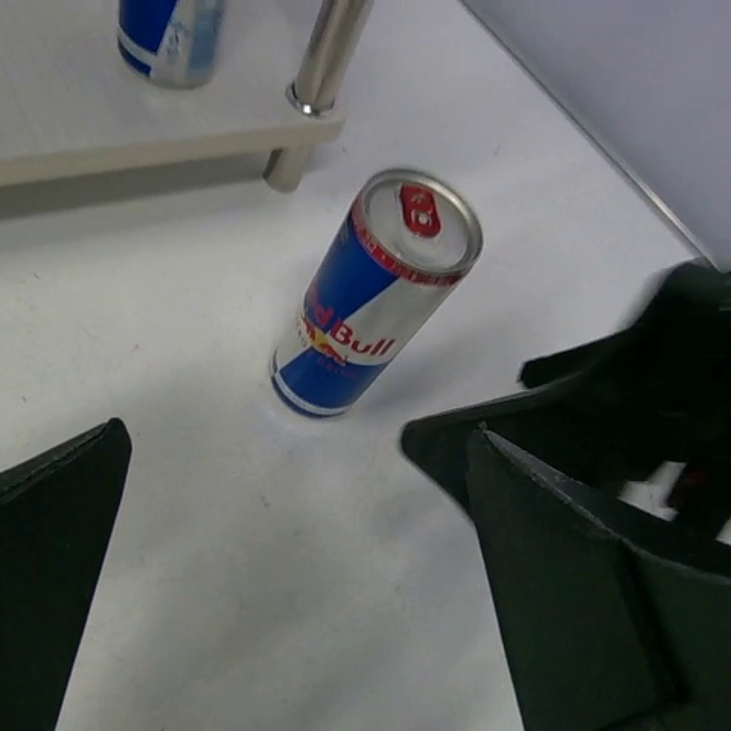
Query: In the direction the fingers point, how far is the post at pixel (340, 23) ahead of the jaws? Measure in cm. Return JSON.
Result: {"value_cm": 24.8}
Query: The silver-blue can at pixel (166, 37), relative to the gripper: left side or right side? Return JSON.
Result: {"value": "left"}
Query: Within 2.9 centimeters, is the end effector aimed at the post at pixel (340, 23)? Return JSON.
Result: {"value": true}
